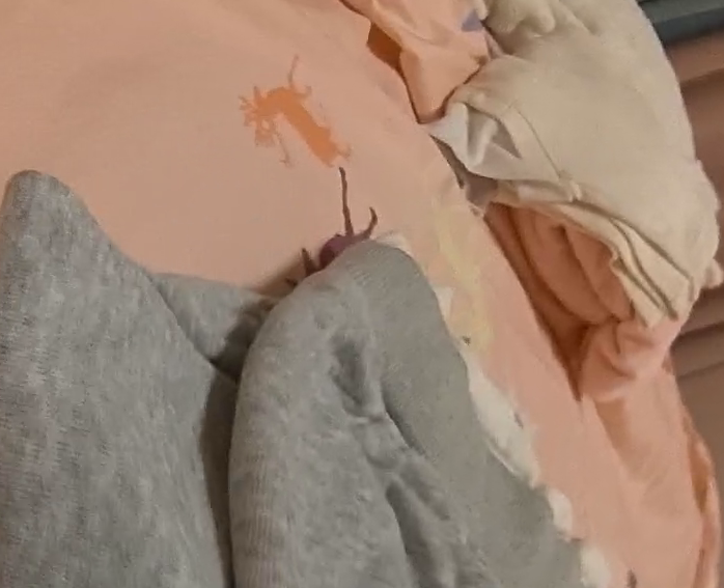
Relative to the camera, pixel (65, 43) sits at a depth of six inches.
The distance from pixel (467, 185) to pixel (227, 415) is fourteen inches.
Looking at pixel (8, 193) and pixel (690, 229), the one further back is pixel (690, 229).
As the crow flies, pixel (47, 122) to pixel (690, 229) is twenty inches.
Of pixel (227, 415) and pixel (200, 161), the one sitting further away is pixel (200, 161).
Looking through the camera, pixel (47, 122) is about five inches away.
